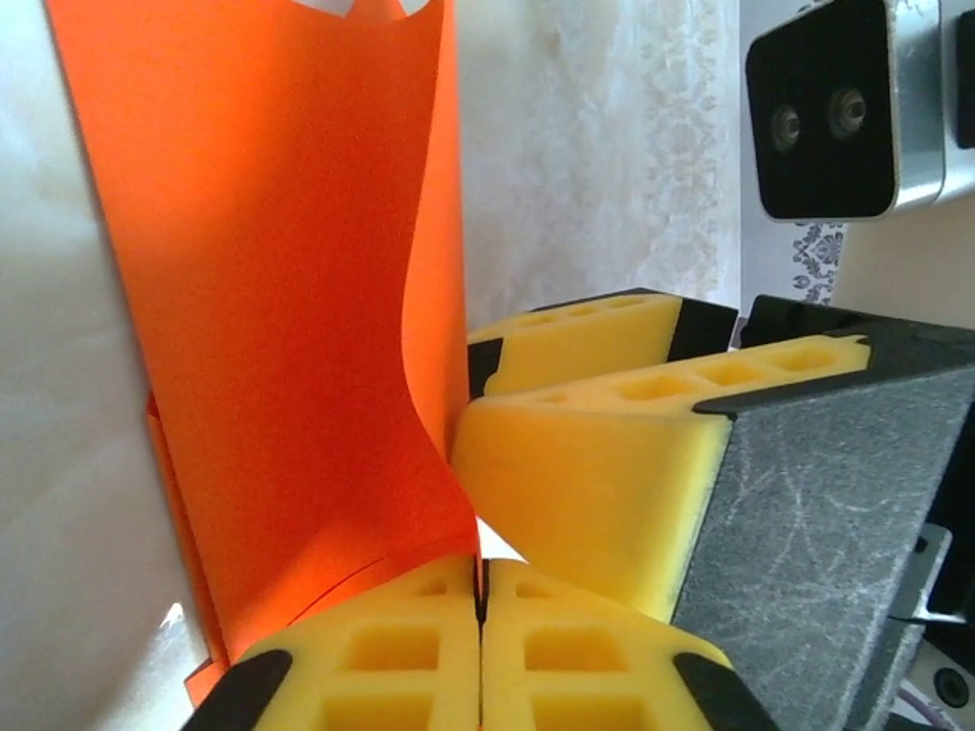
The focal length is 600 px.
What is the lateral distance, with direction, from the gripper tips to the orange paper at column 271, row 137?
3.4 centimeters left

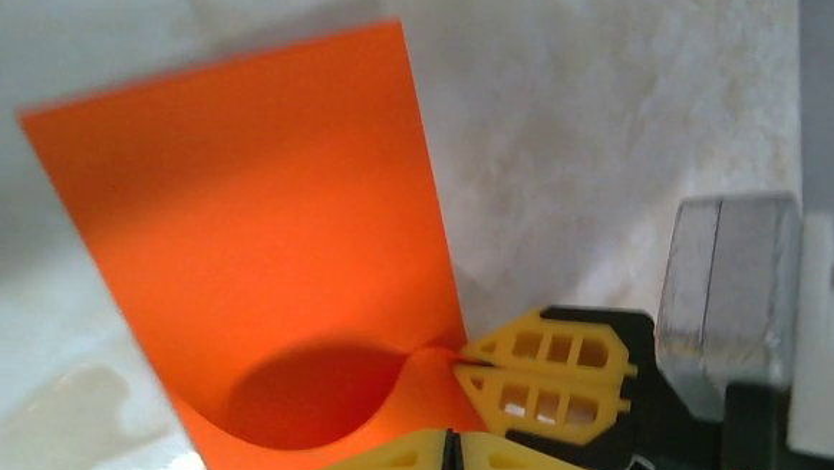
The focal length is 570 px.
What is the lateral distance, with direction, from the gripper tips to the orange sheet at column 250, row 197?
5.4 centimeters left

